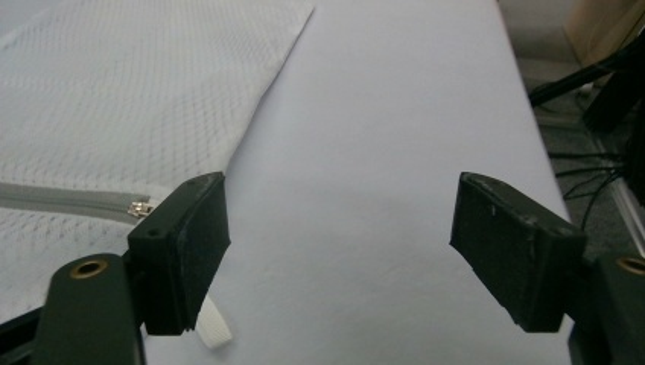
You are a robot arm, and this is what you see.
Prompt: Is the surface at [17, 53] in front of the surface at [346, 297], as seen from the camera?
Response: no

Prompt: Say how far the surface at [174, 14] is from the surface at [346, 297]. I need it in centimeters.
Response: approx. 36.0 cm

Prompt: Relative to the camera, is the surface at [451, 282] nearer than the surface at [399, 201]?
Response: yes

